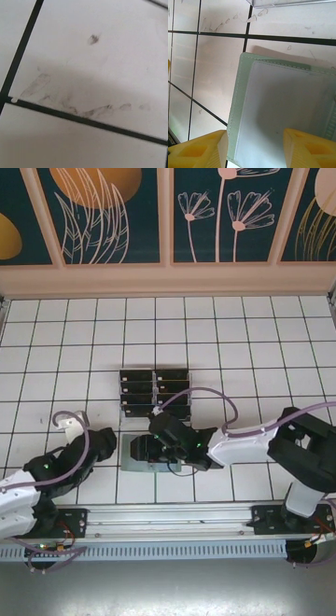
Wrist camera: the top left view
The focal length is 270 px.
What distance separates point (118, 91) from the camera?
1. 29.4 cm
2. 8.8 cm
3. 4.8 cm
4. 16.1 cm
4.
Determine the distance from point (118, 91) to point (139, 114).
1.9 cm
What's the z-distance of point (99, 13) from the camera?
1. 9.7 cm
2. 17.6 cm
2.
In this picture, how far from the camera is point (112, 111)?
1. 23.2 cm
2. 15.6 cm
3. 7.0 cm
4. 10.5 cm
2.
What depth does the camera see point (44, 77) at?
1. 7.9 cm
2. 2.1 cm
3. 15.3 cm
4. 4.1 cm
3.
Distance from point (44, 77) to point (120, 74)?
1. 8.2 cm
2. 4.6 cm
2.
Give me the depth of point (139, 114).
1. 15.9 cm
2. 28.7 cm
3. 51.9 cm
1.
Give me the depth of point (120, 74).
1. 34.1 cm
2. 8.0 cm
3. 16.5 cm
3.
